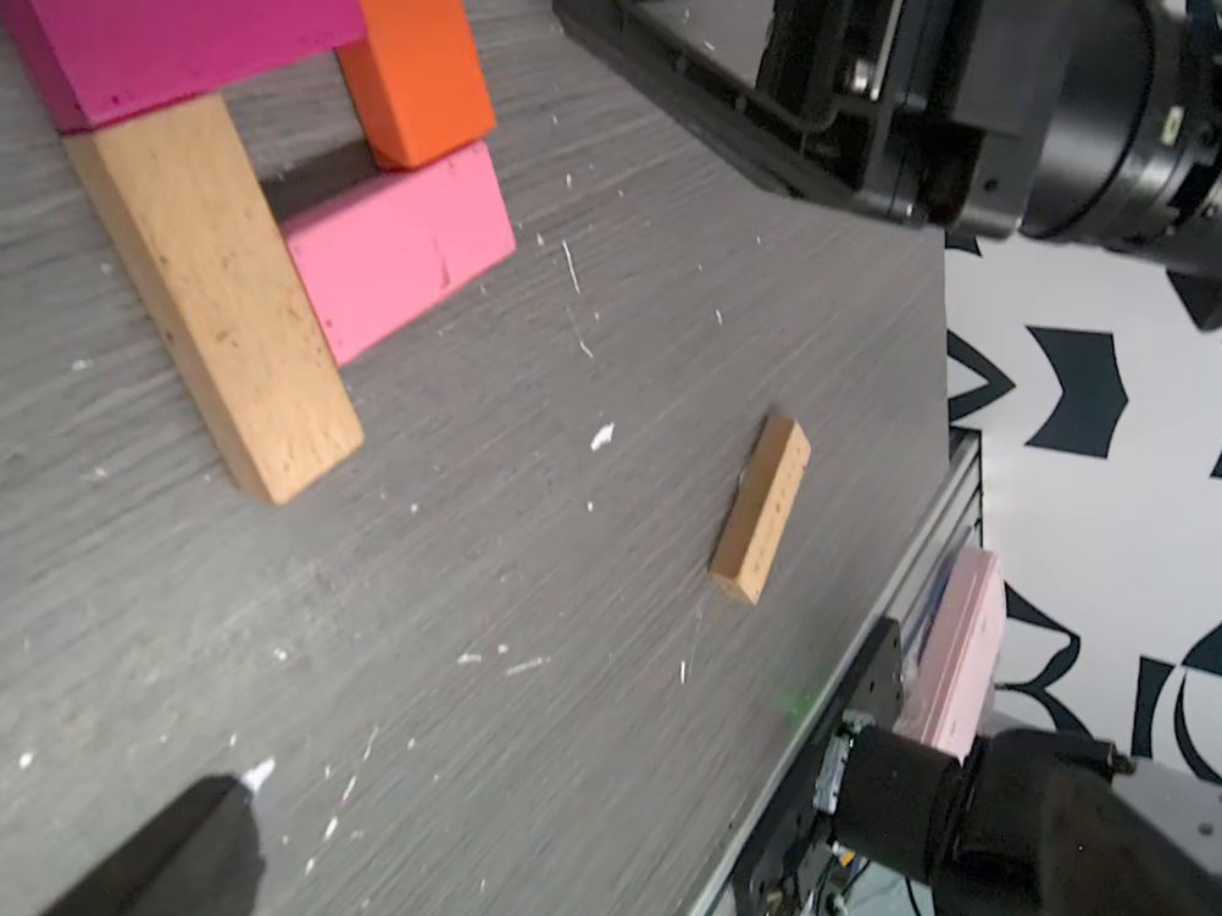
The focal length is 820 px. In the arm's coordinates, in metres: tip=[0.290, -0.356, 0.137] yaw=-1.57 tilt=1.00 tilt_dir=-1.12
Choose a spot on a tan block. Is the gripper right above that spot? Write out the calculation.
Tan block: pixel (220, 295)
Where the gripper would land: (145, 594)
Offset right in the image ≈ 0.009 m
Offset up in the image ≈ 0.056 m
Image right, in the arm's axes = (cos(yaw), sin(yaw)) = (cos(-1.57), sin(-1.57)) = (0.001, -1.000)
Image up, in the arm's axes = (-sin(yaw), cos(yaw)) = (1.000, 0.001)
Move = offset right · image right + offset up · image up = 0.009 · (0.001, -1.000) + 0.056 · (1.000, 0.001) = (0.056, -0.009) m
Goal = tip + move = (0.290, -0.356) + (0.056, -0.009) = (0.346, -0.365) m
Length of the move = √(0.056² + (-0.009)²) = 0.057 m
Lined up (within 0.02 m)? 0.057 ≥ 0.02, so no
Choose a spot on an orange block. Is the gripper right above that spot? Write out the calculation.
Orange block: pixel (406, 3)
Where the gripper would land: (145, 594)
Offset right in the image ≈ 0.054 m
Offset up in the image ≈ 0.117 m
Image right, in the arm's axes = (cos(yaw), sin(yaw)) = (cos(-1.57), sin(-1.57)) = (0.001, -1.000)
Image up, in the arm's axes = (-sin(yaw), cos(yaw)) = (1.000, 0.001)
Move = offset right · image right + offset up · image up = 0.054 · (0.001, -1.000) + 0.117 · (1.000, 0.001) = (0.117, -0.054) m
Goal = tip + move = (0.290, -0.356) + (0.117, -0.054) = (0.407, -0.410) m
Length of the move = √(0.117² + (-0.054)²) = 0.129 m
Lined up (within 0.02 m)? 0.129 ≥ 0.02, so no
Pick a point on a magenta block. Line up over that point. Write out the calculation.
Magenta block: pixel (183, 3)
Where the gripper would land: (145, 594)
Offset right in the image ≈ 0.003 m
Offset up in the image ≈ 0.105 m
Image right, in the arm's axes = (cos(yaw), sin(yaw)) = (cos(-1.57), sin(-1.57)) = (0.001, -1.000)
Image up, in the arm's axes = (-sin(yaw), cos(yaw)) = (1.000, 0.001)
Move = offset right · image right + offset up · image up = 0.003 · (0.001, -1.000) + 0.105 · (1.000, 0.001) = (0.105, -0.003) m
Goal = tip + move = (0.290, -0.356) + (0.105, -0.003) = (0.395, -0.359) m
Length of the move = √(0.105² + (-0.003)²) = 0.105 m
Lined up to begin with (within 0.02 m)? 0.105 ≥ 0.02, so no
